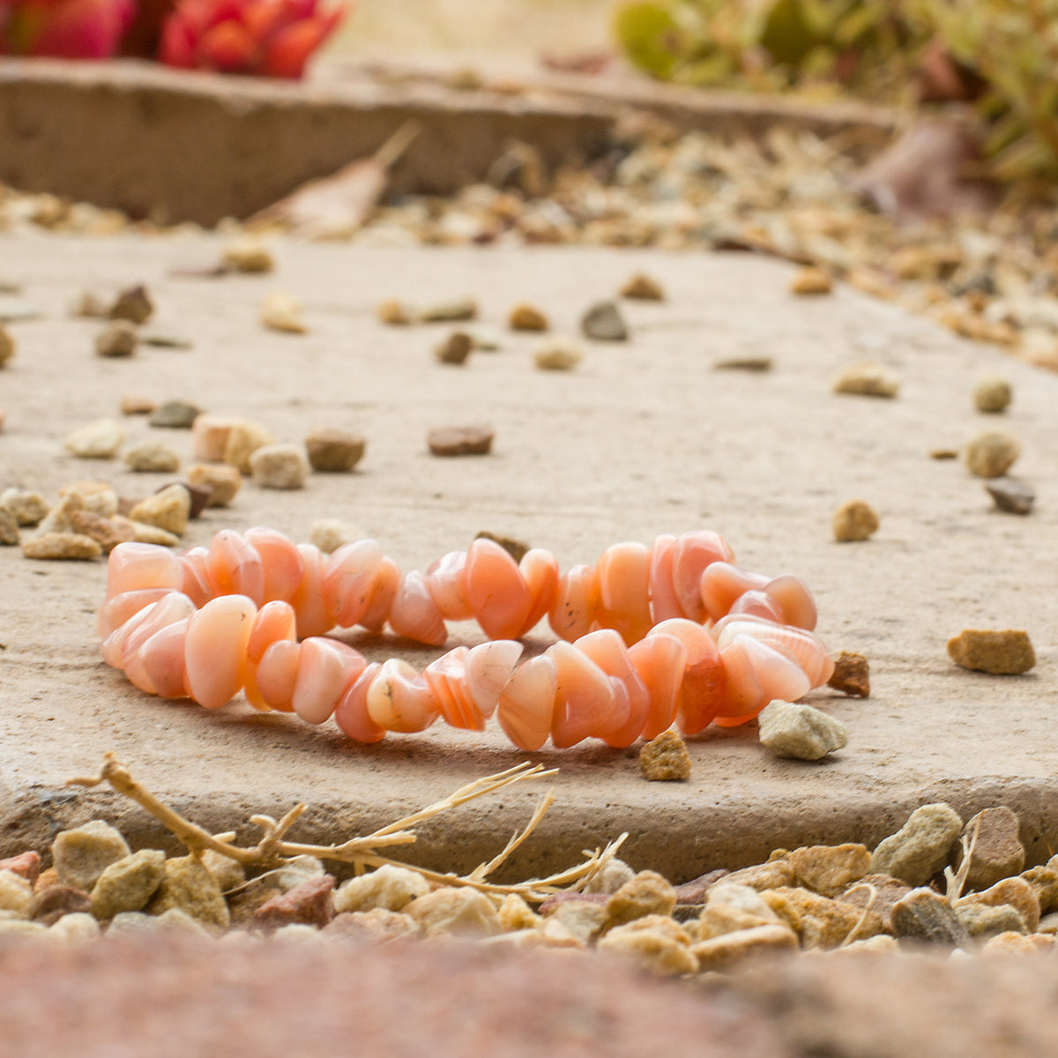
From this vantage point, how far off is the small gray stone at column 920, row 845? (in cm) Answer in JSON.
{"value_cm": 20.6}
Length of the beige rock at column 821, row 917 (longest side)? (in cm) Answer in JSON.
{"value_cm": 1.2}
I'd like the real length of the carnelian chip bracelet, please. (in cm) Answer in JSON.
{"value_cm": 7.5}
How far is the carnelian chip bracelet from where the picture was taken? (in cm) Answer in JSON.
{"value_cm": 21.2}
Depth-wise, the gravel pebble at column 993, row 651 or the beige rock at column 821, row 917: which comes first? Answer in JSON.
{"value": "beige rock"}
Depth reading at the dry twig? (in cm) Answer in JSON.
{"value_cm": 19.5}
